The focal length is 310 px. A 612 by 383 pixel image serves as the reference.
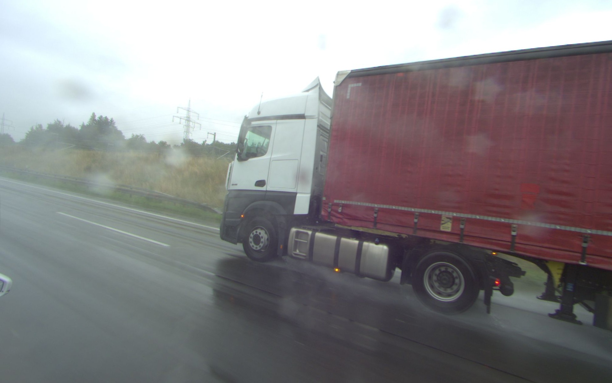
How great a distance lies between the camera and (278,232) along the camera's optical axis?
21.7 ft

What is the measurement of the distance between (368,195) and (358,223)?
516 mm

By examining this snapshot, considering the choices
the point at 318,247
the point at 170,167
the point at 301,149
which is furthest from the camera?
the point at 170,167

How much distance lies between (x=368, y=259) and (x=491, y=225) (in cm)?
198

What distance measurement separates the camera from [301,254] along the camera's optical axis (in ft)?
20.7

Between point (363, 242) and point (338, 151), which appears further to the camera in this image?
point (338, 151)

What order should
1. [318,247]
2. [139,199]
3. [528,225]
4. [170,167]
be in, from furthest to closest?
[170,167]
[139,199]
[318,247]
[528,225]

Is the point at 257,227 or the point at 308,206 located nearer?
the point at 308,206

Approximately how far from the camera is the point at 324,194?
6.20 m

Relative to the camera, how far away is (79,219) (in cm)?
978

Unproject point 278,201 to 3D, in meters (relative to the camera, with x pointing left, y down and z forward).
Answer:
(0.63, 0.02, 6.73)

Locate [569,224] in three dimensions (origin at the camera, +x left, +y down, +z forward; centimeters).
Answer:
(-351, 31, 421)

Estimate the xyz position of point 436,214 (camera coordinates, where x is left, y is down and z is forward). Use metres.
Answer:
(-2.07, 0.23, 5.04)

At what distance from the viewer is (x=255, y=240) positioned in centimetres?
711

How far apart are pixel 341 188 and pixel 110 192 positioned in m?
21.3

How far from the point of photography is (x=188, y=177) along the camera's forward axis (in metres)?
27.7

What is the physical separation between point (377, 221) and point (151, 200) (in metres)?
18.4

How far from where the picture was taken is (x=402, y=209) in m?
5.32

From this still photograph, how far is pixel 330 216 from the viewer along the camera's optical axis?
6069mm

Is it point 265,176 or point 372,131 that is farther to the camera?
point 265,176

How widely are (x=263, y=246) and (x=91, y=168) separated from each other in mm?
35753

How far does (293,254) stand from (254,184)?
5.79 feet

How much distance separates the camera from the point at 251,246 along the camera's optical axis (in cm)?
698
